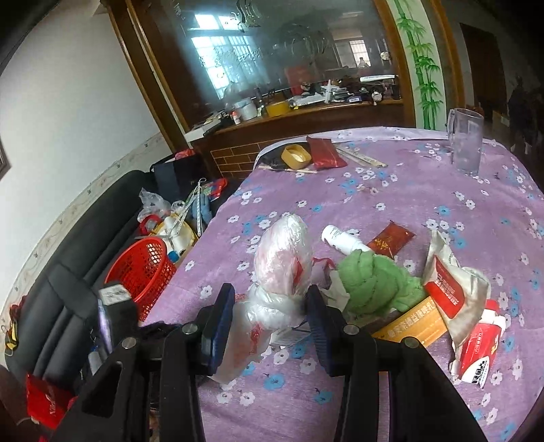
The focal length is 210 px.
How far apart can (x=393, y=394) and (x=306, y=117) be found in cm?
91.2

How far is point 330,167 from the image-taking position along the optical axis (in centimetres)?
48.8

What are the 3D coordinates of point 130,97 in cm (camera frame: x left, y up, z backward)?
(108.9, 109.4, -110.5)

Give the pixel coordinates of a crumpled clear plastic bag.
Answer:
(282, 268)

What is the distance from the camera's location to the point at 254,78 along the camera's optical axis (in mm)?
875

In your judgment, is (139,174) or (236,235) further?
(139,174)

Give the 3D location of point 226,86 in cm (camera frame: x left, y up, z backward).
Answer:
(24.4, 87.5, -98.3)

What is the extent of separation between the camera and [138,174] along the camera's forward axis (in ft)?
3.773

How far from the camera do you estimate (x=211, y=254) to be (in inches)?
15.48

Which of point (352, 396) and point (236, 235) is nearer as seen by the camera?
point (352, 396)

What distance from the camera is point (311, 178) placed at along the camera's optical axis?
1.570 feet

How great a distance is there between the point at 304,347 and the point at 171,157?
144.5 cm

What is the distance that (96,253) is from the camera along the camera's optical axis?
0.898 metres

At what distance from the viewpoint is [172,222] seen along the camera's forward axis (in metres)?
0.991

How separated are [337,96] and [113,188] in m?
1.369

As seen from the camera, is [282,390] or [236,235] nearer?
[282,390]

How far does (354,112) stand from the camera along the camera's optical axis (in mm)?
670

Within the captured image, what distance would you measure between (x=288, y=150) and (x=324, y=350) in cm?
52.7
